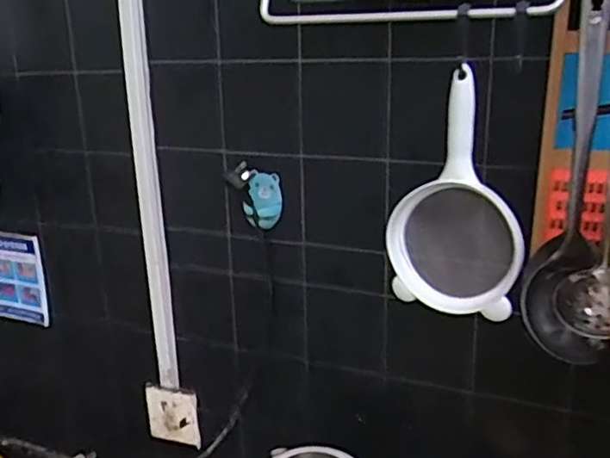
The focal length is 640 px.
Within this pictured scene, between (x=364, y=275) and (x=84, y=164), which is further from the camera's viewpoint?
(x=84, y=164)

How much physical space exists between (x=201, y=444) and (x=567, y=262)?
64.4 centimetres

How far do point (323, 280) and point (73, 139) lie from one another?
0.429 metres

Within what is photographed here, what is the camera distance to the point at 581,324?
1.855ft

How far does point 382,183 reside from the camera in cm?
74.8

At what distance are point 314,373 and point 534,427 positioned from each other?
0.289 meters

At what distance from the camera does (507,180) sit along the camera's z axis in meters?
0.679

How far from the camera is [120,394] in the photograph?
103.3cm

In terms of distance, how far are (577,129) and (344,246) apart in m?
0.326

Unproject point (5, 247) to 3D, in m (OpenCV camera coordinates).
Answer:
(-0.490, 0.030, 1.044)

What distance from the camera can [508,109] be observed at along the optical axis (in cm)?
65.7

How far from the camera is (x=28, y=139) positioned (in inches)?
37.98

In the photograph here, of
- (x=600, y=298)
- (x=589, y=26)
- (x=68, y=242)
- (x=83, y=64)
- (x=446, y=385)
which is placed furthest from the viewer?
(x=68, y=242)

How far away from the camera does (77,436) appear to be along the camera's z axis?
1.098m

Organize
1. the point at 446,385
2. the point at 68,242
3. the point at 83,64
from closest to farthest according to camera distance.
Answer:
the point at 446,385
the point at 83,64
the point at 68,242

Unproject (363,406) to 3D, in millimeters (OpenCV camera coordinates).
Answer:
(78, 238, 854)

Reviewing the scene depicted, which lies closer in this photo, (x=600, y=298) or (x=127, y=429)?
(x=600, y=298)

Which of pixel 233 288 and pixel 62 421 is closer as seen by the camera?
pixel 233 288

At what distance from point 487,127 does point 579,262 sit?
0.189 m

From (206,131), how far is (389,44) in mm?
270

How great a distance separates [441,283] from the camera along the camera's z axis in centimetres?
60.6

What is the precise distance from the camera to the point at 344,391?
85.9cm

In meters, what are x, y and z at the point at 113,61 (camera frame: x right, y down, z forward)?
(-0.255, -0.223, 0.847)
